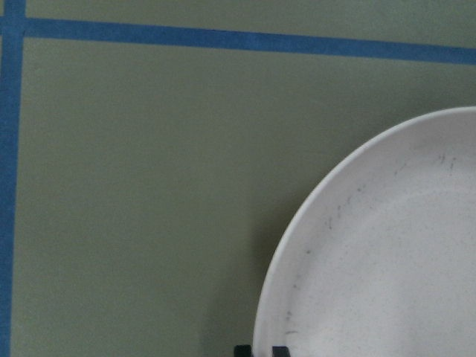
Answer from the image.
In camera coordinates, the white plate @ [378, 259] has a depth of 18 centimeters.
